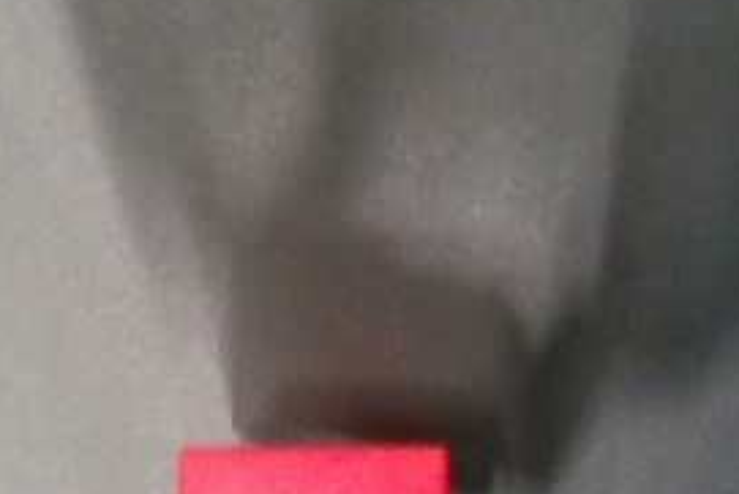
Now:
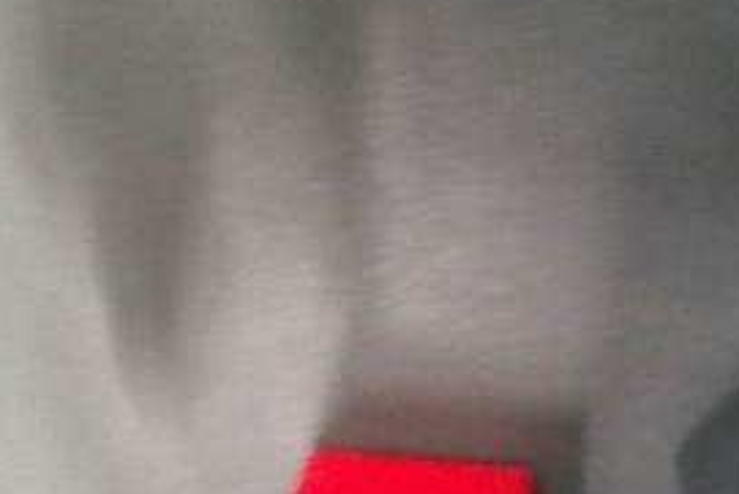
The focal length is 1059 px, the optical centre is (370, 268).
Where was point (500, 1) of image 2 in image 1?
[437, 132]
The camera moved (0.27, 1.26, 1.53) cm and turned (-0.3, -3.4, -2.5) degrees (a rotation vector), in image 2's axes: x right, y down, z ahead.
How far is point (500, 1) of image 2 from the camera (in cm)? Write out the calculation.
Same point in image 1: (437, 132)
Lens distortion: small
Corrected for the turn = (437, 132) rotated by (0.3, 3.4, 2.5) degrees = (506, 130)
Disparity in y = 130 − 1 = 129 px
Pixels from centre = 130 − 268 = -138 px
Depth = (focal length × move down − pixels from centre × move ahead) ÷ disparity = (1059 × 1.26 − (-138) × 1.53) ÷ 129 = (1334.34 − (-211.14)) ÷ 129 = 1545.48 ÷ 129 = 12.0 cm
